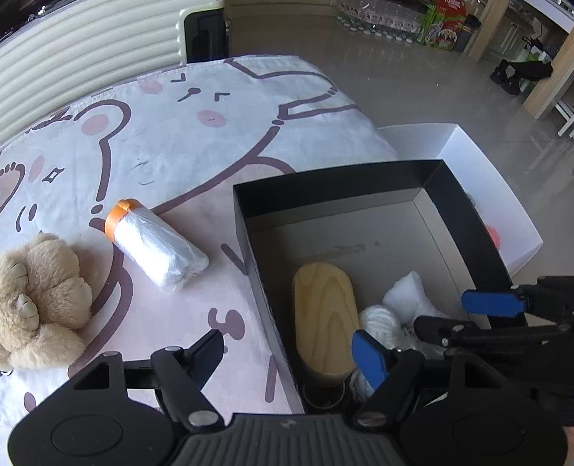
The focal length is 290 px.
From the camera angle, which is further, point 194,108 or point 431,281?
point 194,108

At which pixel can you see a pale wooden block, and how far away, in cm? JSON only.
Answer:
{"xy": [324, 318], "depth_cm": 18.2}

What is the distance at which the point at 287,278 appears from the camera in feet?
0.762

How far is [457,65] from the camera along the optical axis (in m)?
1.097

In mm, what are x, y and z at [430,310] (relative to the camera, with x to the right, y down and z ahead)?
(113, 59, 198)

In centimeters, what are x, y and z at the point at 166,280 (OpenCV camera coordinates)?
(-8.7, 3.3, 19.2)

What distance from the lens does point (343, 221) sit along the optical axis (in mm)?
267

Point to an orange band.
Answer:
(116, 217)

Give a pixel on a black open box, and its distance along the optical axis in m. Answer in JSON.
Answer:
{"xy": [326, 189], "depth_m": 0.232}

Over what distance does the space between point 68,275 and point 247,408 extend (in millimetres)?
179

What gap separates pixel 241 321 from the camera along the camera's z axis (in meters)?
0.212

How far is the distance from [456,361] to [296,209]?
0.604 feet

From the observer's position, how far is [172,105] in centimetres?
34.3

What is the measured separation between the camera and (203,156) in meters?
0.295

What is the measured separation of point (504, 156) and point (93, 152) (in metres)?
1.048

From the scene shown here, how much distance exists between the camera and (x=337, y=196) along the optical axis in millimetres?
246

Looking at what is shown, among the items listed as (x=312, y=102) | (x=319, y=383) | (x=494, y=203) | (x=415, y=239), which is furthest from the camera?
(x=494, y=203)

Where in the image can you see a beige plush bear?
(35, 299)

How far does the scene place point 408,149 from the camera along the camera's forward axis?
523 millimetres

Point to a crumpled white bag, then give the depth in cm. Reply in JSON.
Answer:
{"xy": [411, 299], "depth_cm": 20.2}

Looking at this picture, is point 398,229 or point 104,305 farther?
point 398,229

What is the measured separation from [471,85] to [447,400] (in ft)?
4.697
